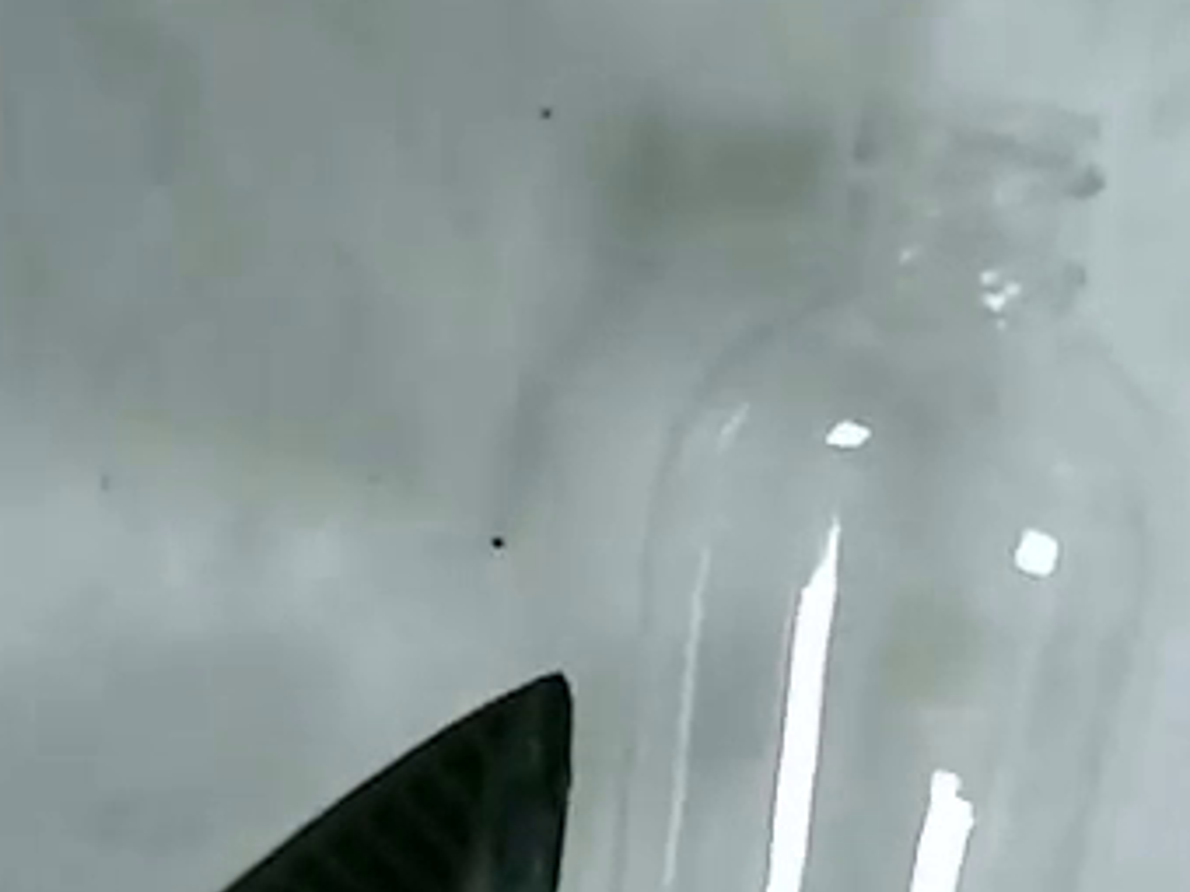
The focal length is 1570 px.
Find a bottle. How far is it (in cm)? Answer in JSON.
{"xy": [897, 568], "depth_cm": 15.0}
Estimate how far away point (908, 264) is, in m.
0.14
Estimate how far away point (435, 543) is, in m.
0.14
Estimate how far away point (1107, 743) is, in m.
0.16
